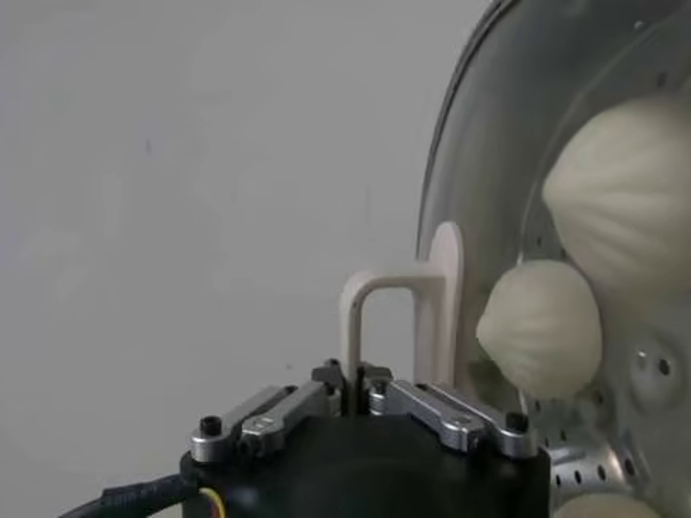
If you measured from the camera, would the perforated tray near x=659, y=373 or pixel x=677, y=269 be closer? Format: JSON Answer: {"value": "pixel x=677, y=269"}
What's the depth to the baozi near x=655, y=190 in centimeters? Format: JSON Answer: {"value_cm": 16.5}
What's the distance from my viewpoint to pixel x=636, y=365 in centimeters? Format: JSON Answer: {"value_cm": 22.5}
